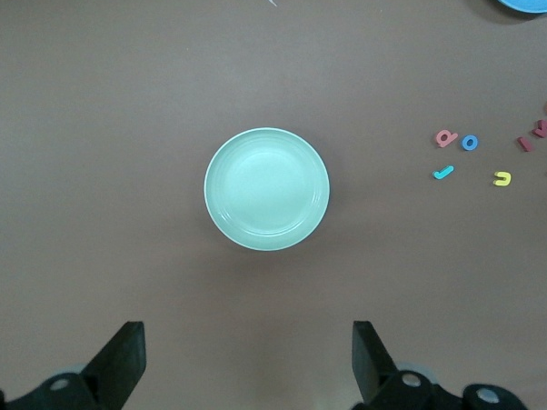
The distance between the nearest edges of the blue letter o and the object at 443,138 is 0.4 in.
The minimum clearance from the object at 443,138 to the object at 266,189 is 7.3 in.
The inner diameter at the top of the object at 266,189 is 7.3 in.
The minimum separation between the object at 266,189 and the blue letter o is 8.9 in.
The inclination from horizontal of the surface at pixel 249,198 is 1 degree.
